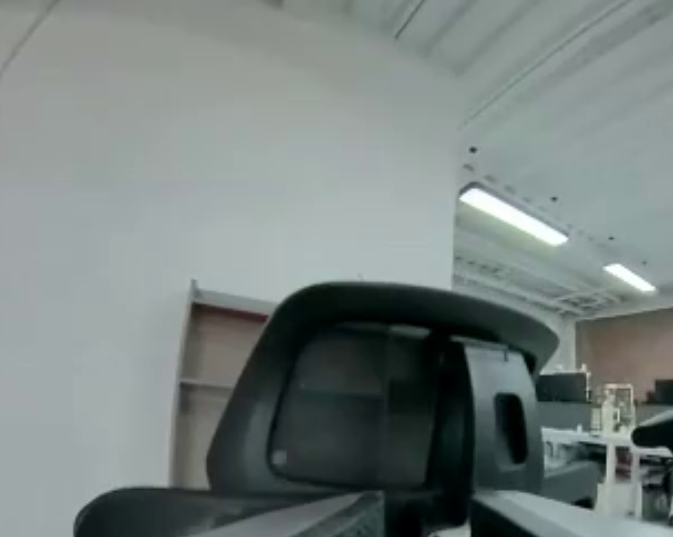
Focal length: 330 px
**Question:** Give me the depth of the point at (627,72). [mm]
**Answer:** Maybe 1423 millimetres.

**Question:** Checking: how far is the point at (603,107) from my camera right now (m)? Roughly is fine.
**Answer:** Roughly 1.70 metres.

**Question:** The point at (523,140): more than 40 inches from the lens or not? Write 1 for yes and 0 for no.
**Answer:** 1

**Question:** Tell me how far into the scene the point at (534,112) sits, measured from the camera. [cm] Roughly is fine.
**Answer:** Looks like 194 centimetres.

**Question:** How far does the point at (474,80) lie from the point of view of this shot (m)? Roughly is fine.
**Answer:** That's 1.86 metres.

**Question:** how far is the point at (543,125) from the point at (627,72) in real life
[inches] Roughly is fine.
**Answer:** About 26 inches apart.

